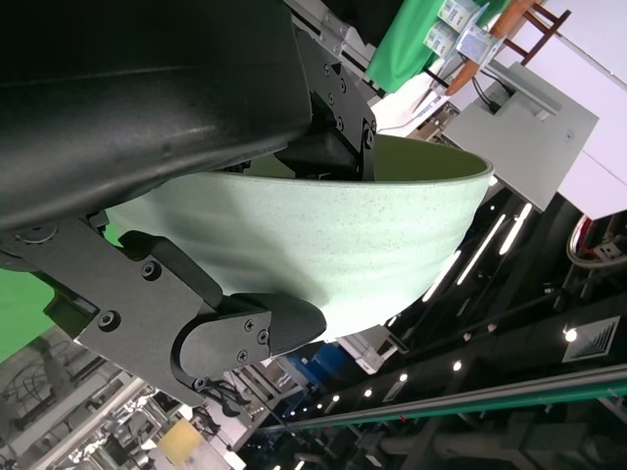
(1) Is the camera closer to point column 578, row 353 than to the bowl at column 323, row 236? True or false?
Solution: False
